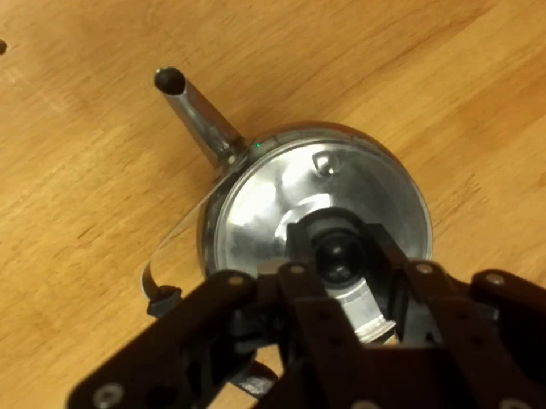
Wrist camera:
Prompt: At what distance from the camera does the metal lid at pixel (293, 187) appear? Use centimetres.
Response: 17.0 cm

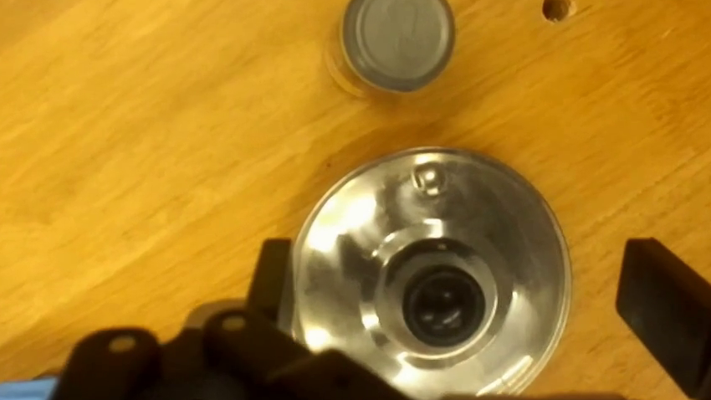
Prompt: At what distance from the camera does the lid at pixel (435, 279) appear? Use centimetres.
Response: 18.4 cm

